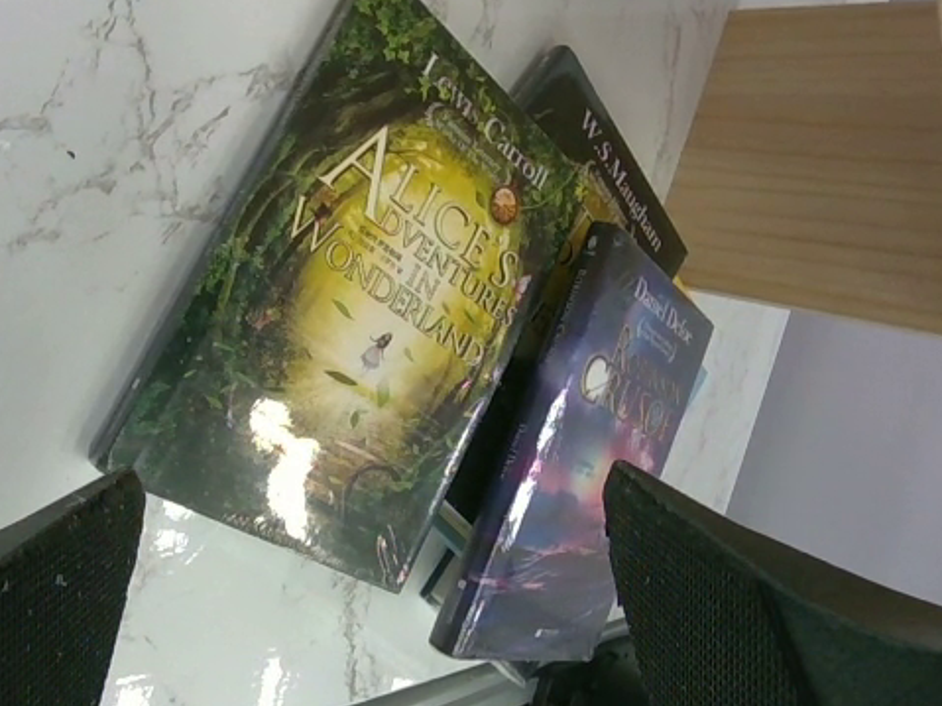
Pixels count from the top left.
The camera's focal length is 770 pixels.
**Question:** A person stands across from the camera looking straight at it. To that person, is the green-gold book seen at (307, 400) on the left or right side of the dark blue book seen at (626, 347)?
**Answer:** right

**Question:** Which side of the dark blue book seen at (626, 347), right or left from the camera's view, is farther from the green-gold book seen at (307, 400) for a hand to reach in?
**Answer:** right

